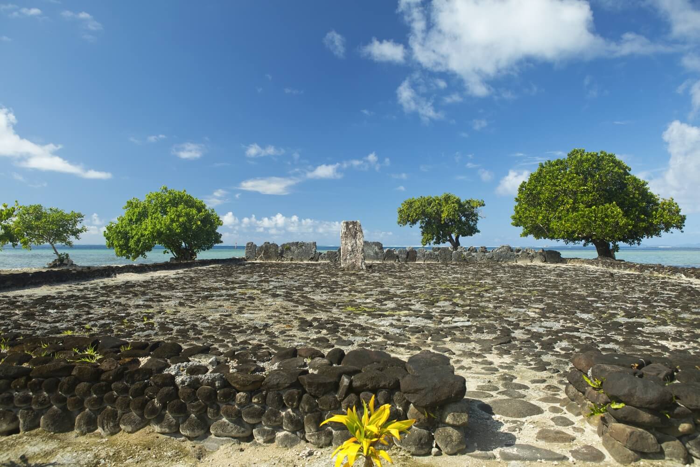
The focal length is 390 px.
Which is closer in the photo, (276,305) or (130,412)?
(130,412)

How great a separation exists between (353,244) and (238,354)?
17.4 meters

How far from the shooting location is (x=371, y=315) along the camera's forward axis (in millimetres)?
8828

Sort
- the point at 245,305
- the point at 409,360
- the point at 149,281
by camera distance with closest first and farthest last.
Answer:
the point at 409,360, the point at 245,305, the point at 149,281

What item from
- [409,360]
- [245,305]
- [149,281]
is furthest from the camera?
[149,281]

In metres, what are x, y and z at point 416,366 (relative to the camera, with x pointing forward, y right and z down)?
(4.01, 0.68, 1.35)

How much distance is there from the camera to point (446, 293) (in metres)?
12.5

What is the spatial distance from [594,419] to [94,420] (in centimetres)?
479

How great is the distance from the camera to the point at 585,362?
415 centimetres

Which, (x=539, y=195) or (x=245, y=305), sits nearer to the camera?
(x=245, y=305)

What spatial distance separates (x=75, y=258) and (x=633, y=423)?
69191mm

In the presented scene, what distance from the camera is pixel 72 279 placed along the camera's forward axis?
53.4 ft

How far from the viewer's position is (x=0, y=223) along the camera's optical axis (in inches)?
980

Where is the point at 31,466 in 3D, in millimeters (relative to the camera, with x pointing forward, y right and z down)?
(3301, -2665, 1950)

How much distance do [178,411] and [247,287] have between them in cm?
1076

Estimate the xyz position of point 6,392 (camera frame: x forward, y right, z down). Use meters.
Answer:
(4.00, -3.48, 1.61)

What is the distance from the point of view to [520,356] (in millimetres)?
5762

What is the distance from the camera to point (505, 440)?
3514 millimetres

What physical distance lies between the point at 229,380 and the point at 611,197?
1136 inches

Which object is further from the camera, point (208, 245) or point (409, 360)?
point (208, 245)

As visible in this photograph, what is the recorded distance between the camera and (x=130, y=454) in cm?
345

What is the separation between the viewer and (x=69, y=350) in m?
4.77

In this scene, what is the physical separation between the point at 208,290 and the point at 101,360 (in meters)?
9.12
